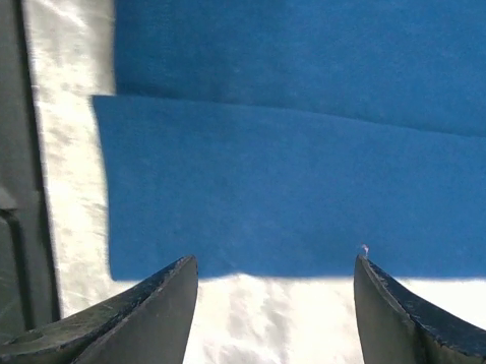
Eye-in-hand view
Robot, how far are your fingertips from the hem near column 300, row 271? In cm, please.
8.4

